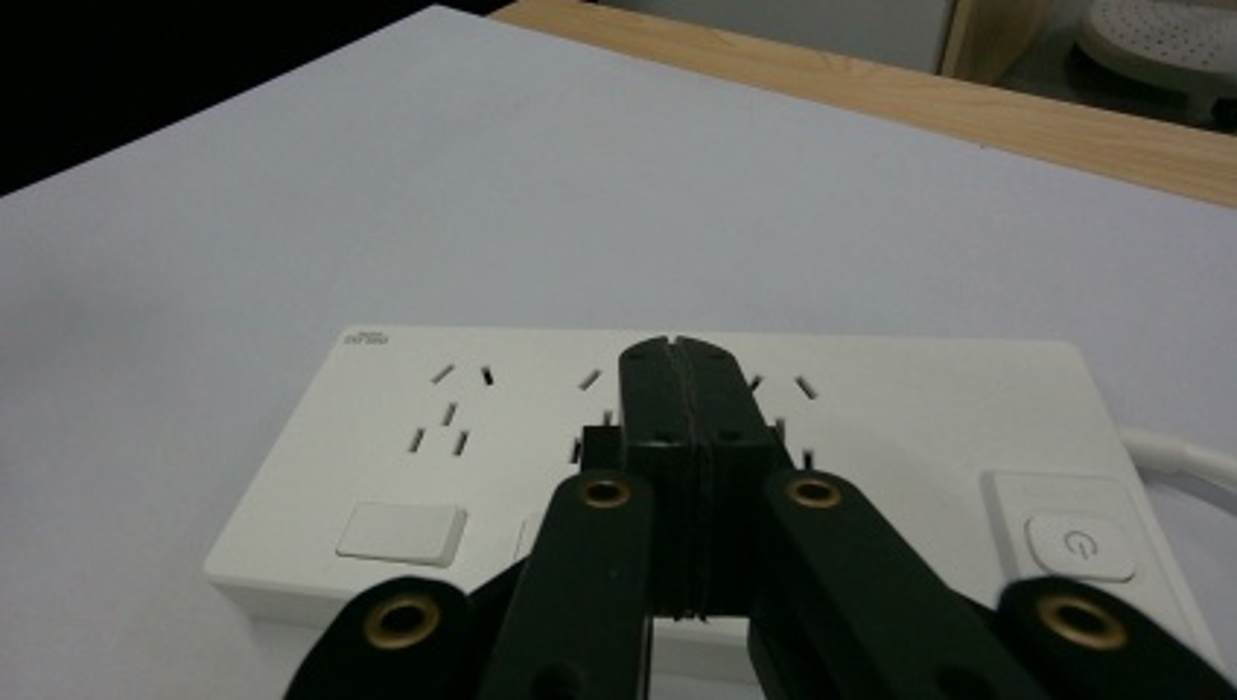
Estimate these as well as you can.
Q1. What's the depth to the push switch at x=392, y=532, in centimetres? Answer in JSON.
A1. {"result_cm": 15}

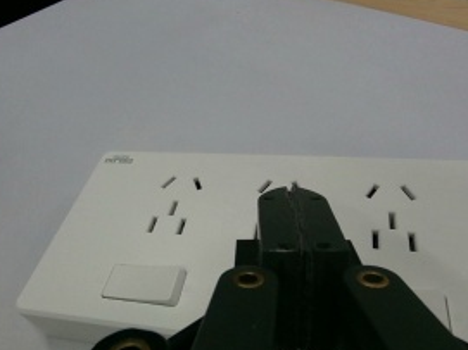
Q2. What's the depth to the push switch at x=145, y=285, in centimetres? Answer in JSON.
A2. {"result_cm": 14}

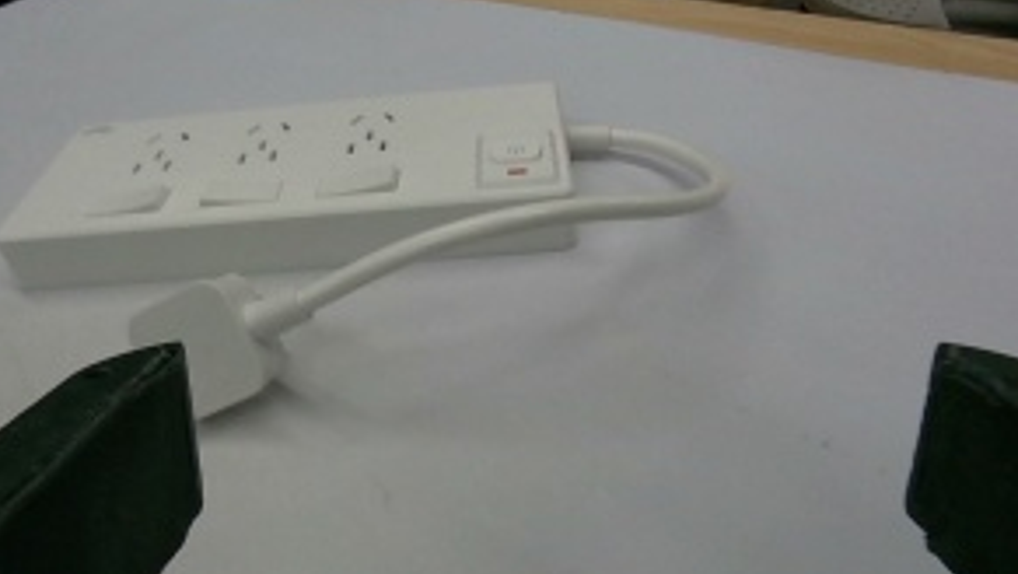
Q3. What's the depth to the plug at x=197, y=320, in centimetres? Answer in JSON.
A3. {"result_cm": 21}

